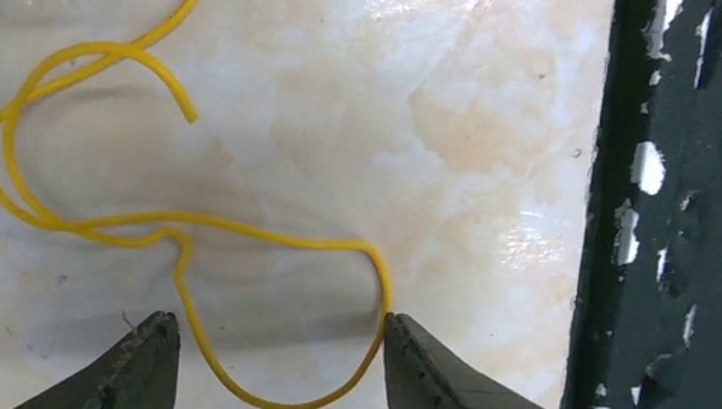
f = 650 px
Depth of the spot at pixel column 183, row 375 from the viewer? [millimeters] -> 152
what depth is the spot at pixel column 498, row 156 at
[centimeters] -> 14.5
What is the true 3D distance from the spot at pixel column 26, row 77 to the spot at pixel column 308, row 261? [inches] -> 2.8
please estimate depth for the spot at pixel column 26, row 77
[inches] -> 4.9
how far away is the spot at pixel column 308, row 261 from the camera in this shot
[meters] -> 0.147
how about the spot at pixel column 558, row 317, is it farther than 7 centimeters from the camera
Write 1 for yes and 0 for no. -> 1
